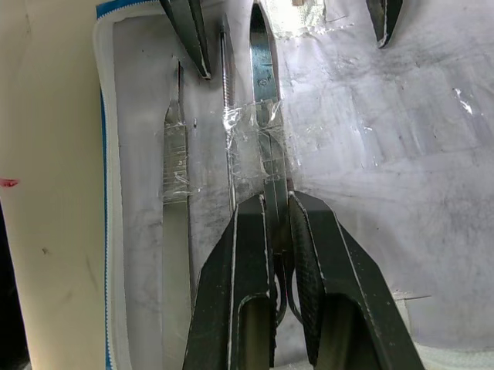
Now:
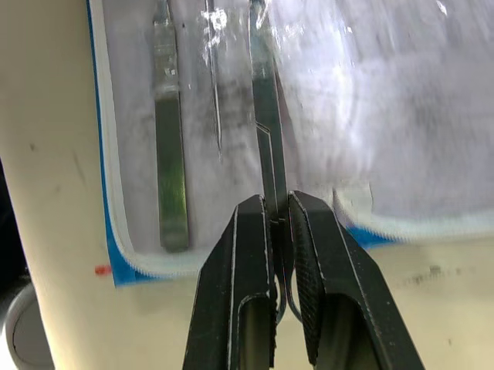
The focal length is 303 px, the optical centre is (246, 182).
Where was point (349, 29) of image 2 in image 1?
[369, 129]
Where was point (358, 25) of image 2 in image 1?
[378, 125]
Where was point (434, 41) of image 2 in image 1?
[463, 138]
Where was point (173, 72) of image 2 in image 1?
[183, 174]
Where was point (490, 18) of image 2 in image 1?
out of view
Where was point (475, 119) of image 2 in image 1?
out of view
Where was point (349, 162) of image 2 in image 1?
hidden
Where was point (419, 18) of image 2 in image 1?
[444, 114]
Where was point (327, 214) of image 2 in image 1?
on the gripper
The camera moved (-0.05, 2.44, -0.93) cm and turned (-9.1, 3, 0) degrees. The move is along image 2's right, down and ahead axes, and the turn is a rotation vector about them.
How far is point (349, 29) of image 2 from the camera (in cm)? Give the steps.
In image 1: (369, 129)
Lens distortion: small
Corrected for the turn = (369, 129) rotated by (9.1, -3, 0) degrees = (355, 79)
Disparity in y = 79 - 29 = 50 px
Pixels from centre = 79 - 182 = -103 px
Depth = (focal length * move down - pixels from centre * move ahead) / disparity = (303 * 2.44 - (-103) * (-0.93)) / 50 = (739.32 - 95.79) / 50 = 643.53 / 50 = 12.9 cm
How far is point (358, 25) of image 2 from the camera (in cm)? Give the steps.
In image 1: (378, 125)
Lens distortion: small
Corrected for the turn = (378, 125) rotated by (9.1, -3, 0) degrees = (365, 75)
Disparity in y = 75 - 25 = 50 px
Pixels from centre = 75 - 182 = -107 px
Depth = (focal length * move down - pixels from centre * move ahead) / disparity = (303 * 2.44 - (-107) * (-0.93)) / 50 = (739.32 - 99.51) / 50 = 639.81 / 50 = 12.8 cm
